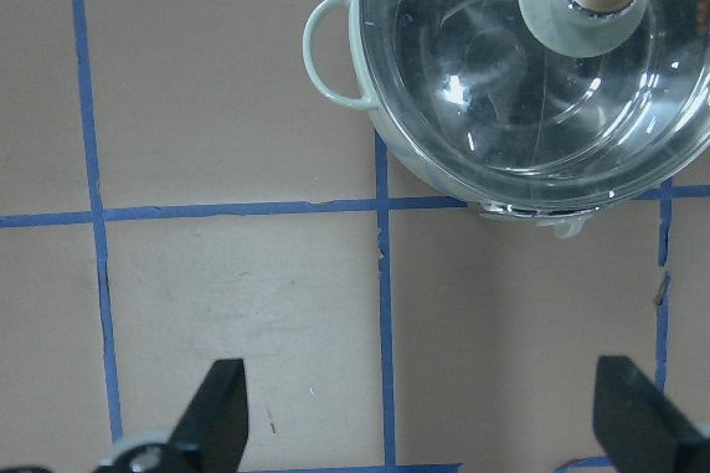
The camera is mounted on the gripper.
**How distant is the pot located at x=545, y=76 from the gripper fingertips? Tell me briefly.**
approx 33.1 cm

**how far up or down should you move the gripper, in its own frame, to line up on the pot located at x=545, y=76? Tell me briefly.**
Move 9.6 cm up.

